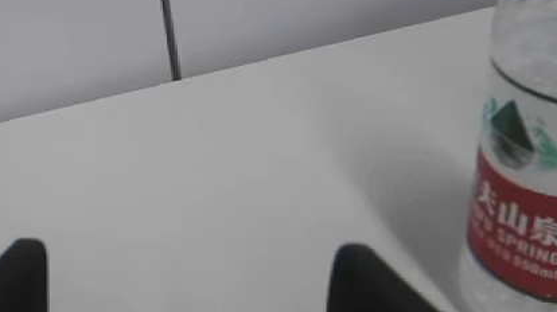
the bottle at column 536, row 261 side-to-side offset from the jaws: right 12.8 centimetres
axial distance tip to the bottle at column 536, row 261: 10.8 centimetres
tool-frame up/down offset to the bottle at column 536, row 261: down 7.2 centimetres
